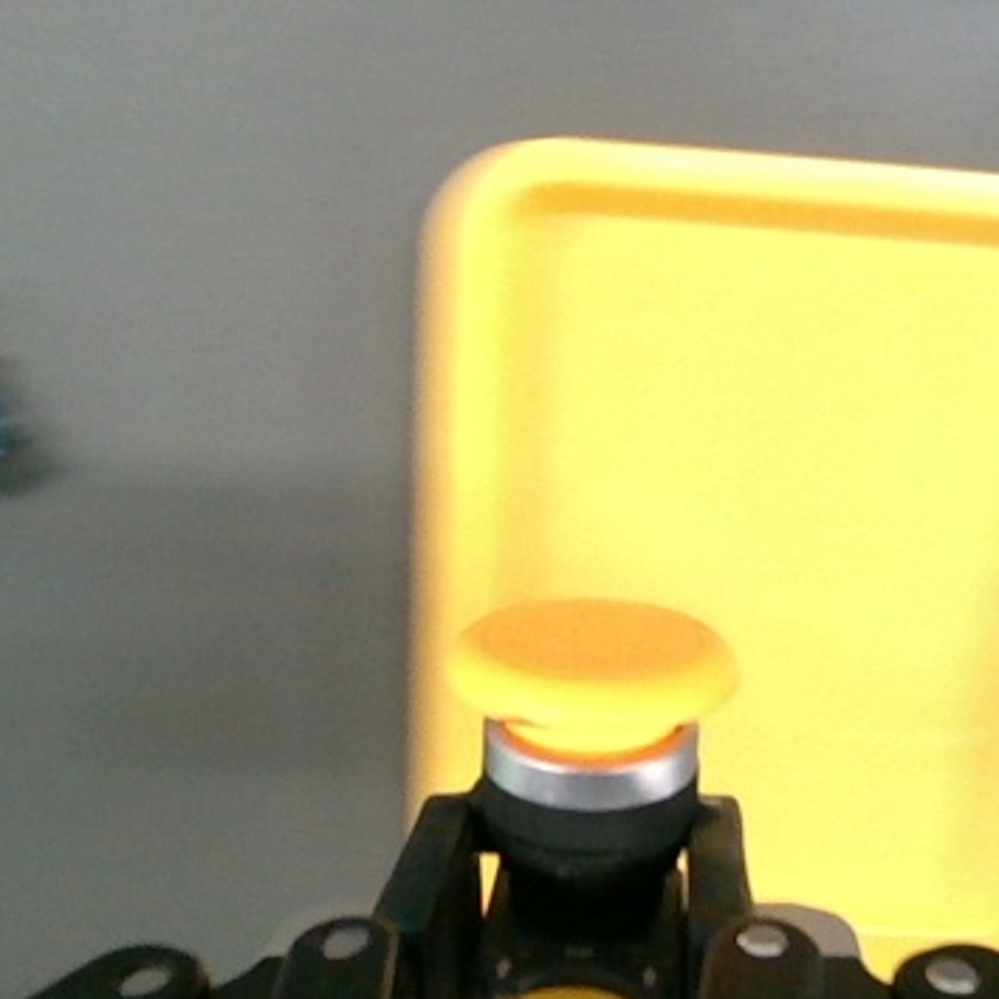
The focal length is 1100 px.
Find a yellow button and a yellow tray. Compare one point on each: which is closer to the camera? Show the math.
Yellow button: at (585, 675), depth ≈ 14.0 cm
Yellow tray: at (867, 416), depth ≈ 40.9 cm
Depths: 14.0 < 40.9
Closer to the camera: yellow button
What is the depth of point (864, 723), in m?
0.44
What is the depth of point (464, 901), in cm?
14.7
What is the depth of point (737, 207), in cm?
37.5
